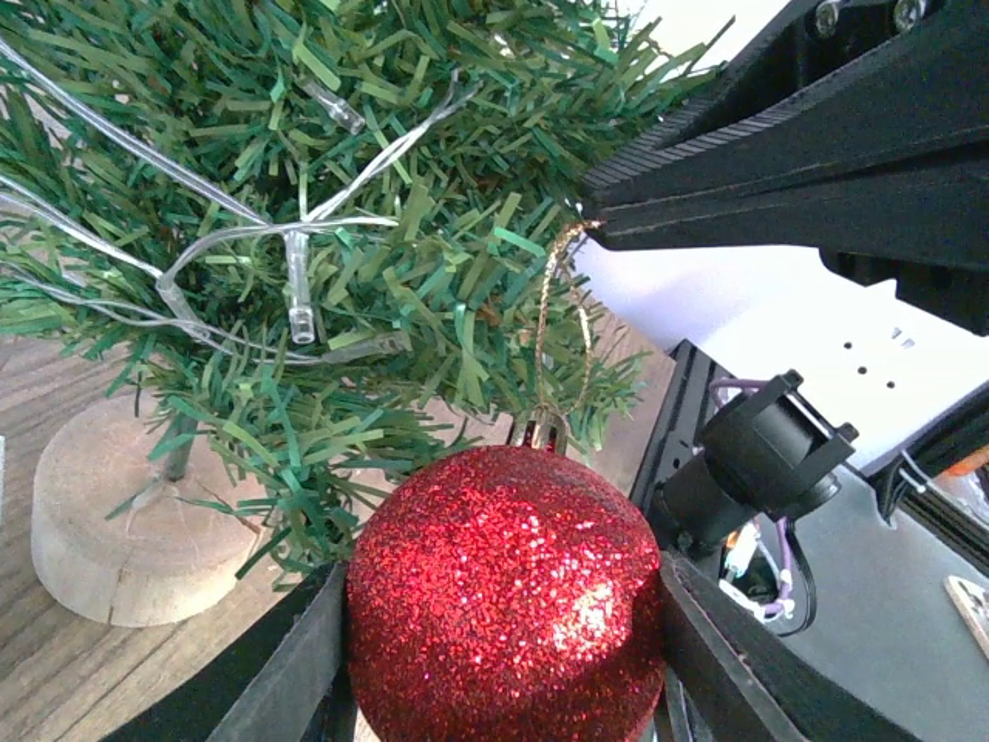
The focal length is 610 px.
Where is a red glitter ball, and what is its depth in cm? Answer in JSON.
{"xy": [502, 580], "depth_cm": 7.2}
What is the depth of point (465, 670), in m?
0.069
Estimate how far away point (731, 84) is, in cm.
12.3
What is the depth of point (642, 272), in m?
0.727
